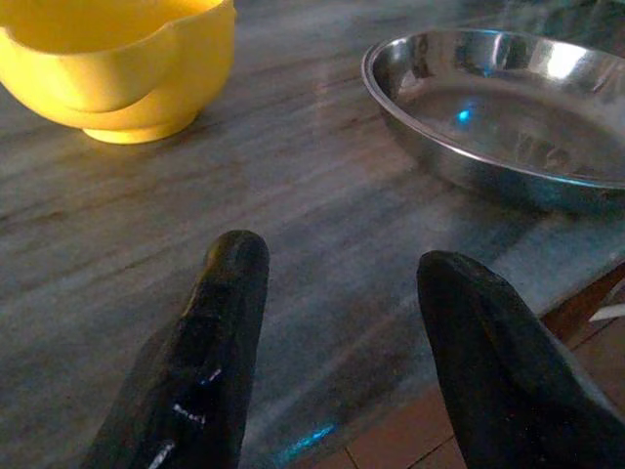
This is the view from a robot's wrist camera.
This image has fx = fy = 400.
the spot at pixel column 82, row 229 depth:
5.4 in
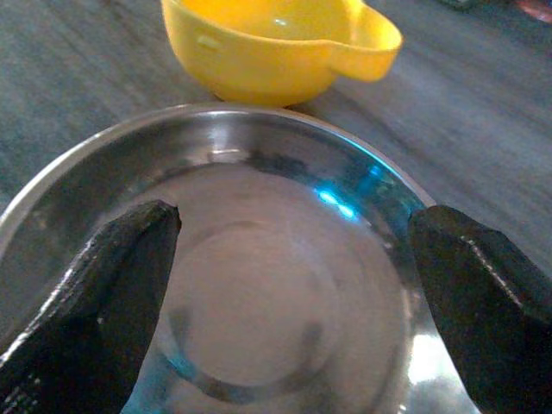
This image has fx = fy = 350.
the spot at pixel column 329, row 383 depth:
5.1 in
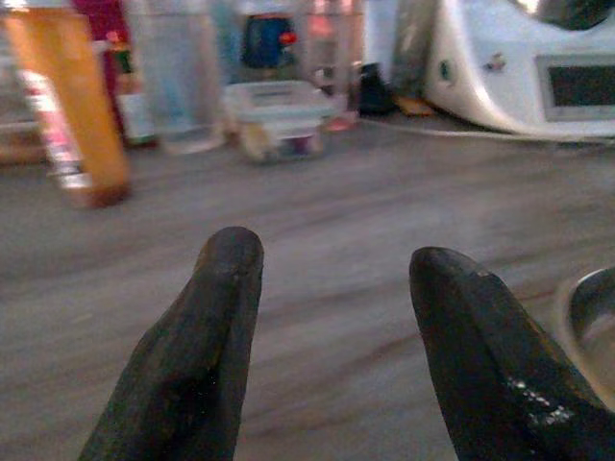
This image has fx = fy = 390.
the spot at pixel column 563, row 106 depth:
17.4 in
